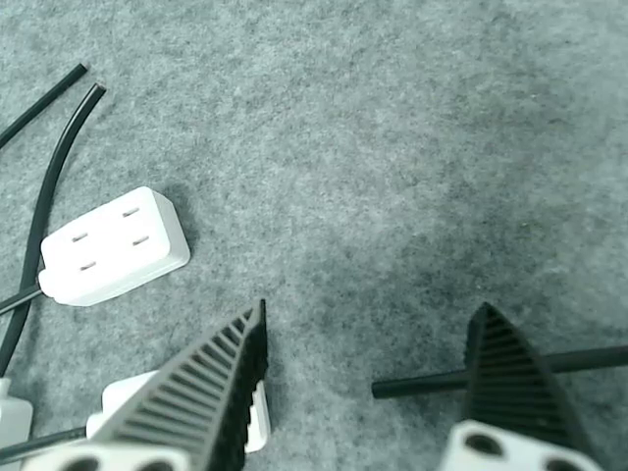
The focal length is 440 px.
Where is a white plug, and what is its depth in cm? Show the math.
Pixel: (128, 242)
Edge pixels: (39, 283), (177, 219)
Size in the image = sqrt((177 - 39)^2 + (283 - 219)^2) = 152 px
Physical size: about 5.7 cm
Depth = focal length * physical size / size in the image = 440 * 5.7 / 152 = 16.5 cm
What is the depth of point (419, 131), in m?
0.167
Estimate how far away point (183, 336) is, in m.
0.168
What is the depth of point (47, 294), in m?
0.169
